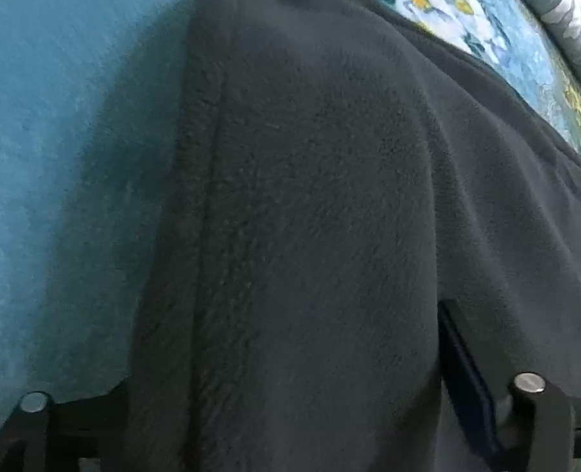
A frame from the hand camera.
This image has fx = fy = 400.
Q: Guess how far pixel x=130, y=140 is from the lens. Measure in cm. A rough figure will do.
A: Roughly 12 cm from the viewpoint.
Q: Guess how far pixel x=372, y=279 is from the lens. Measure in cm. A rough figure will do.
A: Roughly 9 cm from the viewpoint.
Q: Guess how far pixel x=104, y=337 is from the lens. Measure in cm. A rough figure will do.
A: Roughly 11 cm from the viewpoint.
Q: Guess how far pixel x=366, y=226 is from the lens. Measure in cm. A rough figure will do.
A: Roughly 9 cm from the viewpoint.
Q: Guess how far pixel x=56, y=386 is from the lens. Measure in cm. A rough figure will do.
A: Roughly 10 cm from the viewpoint.
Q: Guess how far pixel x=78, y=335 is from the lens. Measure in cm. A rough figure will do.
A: Roughly 11 cm from the viewpoint.
